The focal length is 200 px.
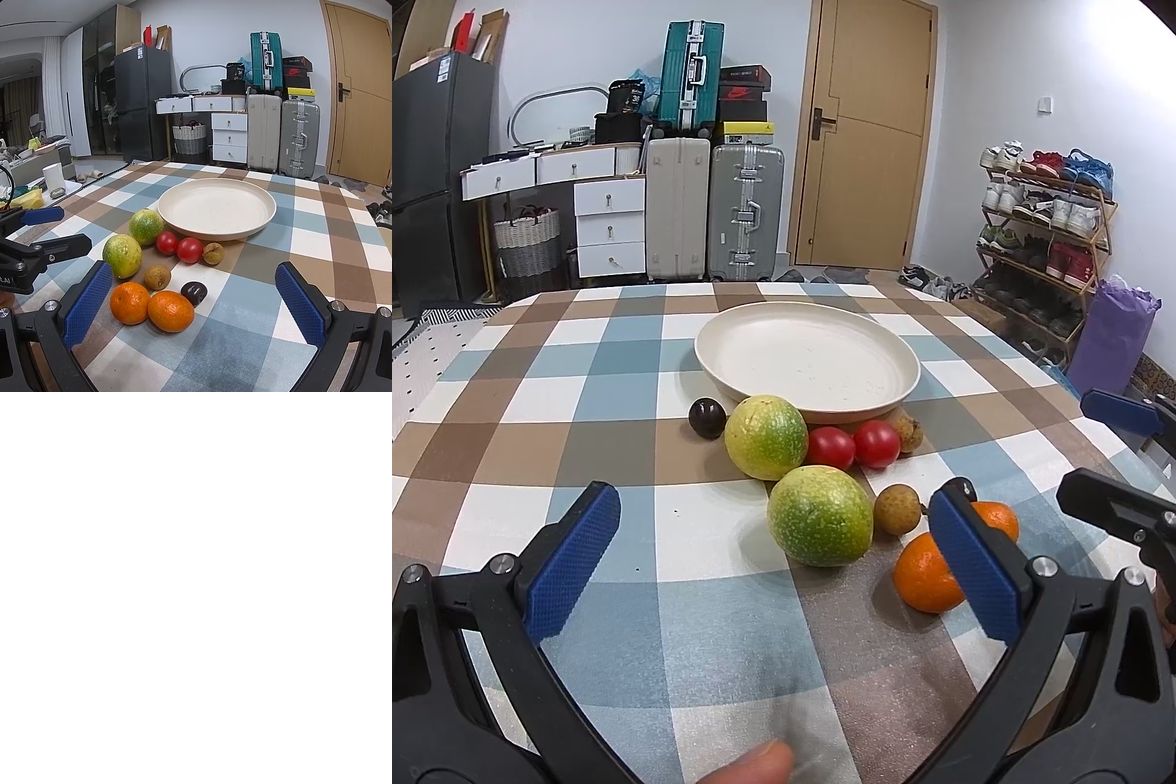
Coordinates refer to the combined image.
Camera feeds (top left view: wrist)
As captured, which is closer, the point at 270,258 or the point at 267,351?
the point at 267,351

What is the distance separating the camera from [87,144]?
2978 mm

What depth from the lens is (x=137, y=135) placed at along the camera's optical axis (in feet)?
7.65

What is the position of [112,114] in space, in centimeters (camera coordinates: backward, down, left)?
(-252.4, -120.6, 120.6)

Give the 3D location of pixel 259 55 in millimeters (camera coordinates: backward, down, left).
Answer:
(-1516, -1406, -628)

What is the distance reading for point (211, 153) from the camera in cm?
224.4

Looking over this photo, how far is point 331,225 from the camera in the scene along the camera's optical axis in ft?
0.99

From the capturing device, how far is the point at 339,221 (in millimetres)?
312

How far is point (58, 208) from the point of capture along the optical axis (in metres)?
0.20

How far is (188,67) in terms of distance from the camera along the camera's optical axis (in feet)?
7.01

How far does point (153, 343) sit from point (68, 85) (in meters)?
4.02

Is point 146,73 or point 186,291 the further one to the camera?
point 146,73

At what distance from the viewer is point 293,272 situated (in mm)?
88

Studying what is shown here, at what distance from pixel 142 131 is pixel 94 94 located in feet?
4.16

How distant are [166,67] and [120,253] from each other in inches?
103.10

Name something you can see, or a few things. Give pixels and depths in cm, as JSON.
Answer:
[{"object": "empty cream round plate", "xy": [216, 208], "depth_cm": 37.0}]

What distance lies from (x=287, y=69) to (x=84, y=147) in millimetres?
3258

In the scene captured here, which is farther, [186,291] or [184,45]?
[184,45]
